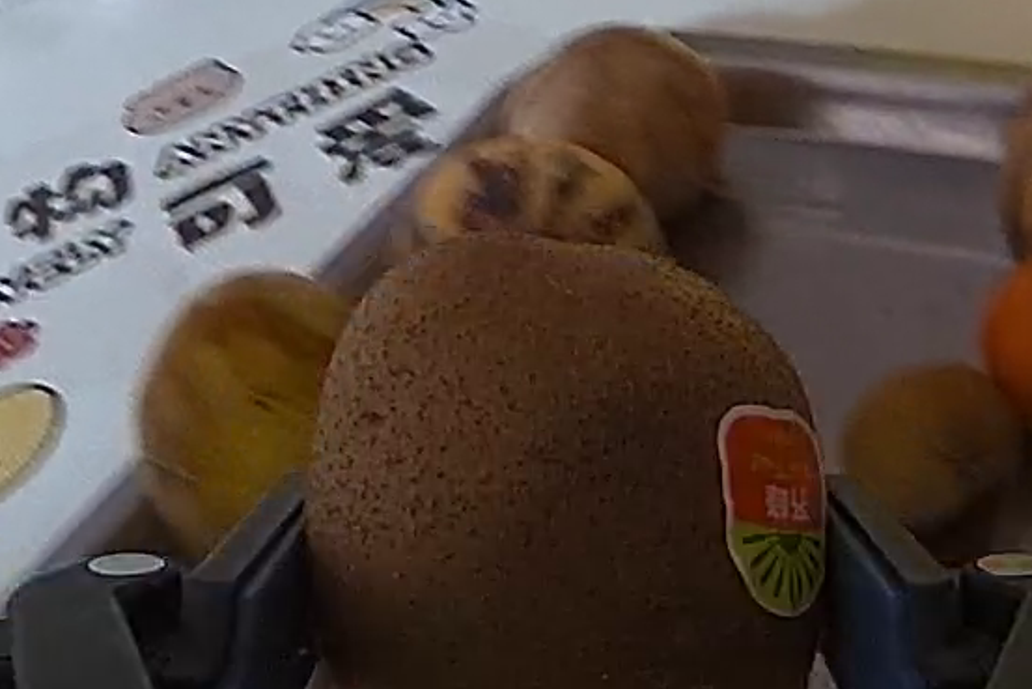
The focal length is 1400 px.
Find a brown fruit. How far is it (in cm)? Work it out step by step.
Pixel: (540, 615)
Opposite edges: (312, 559), (727, 530)
Size in pixels = √((727 − 312)² + (559 − 530)²) = 416 px
Real size ≈ 3.6 cm
Distance = focal length × real size / size in pixels = 1400 × 3.6 / 416 = 12.1 cm
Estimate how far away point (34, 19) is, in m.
0.510
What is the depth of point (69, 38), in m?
0.491
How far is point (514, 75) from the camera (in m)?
0.394
